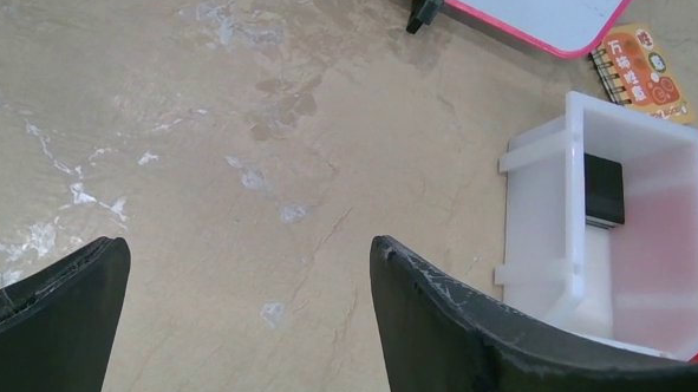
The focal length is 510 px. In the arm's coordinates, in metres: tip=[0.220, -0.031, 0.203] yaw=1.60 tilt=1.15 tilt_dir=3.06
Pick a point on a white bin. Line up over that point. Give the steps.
White bin: at (632, 291)
Spot straight below the gripper: (188, 290)
Offset right in the image ~ 0.337 m
Offset up in the image ~ 0.003 m
Image right, in the arm's axes = (cos(yaw), sin(yaw)) = (cos(1.60), sin(1.60)) = (-0.029, 1.000)
Image up, in the arm's axes = (-sin(yaw), cos(yaw)) = (-1.000, -0.029)
Move = offset right * image right + offset up * image up = 0.337 * (-0.029, 1.000) + 0.003 * (-1.000, -0.029) = (-0.013, 0.337) m
New position = tip + move = (0.220, -0.031) + (-0.013, 0.337) = (0.207, 0.306) m
Length of the move = sqrt((-0.013)**2 + 0.337**2) = 0.337 m
Lined up to begin with (within 0.02 m)? 0.337 >= 0.02, so no
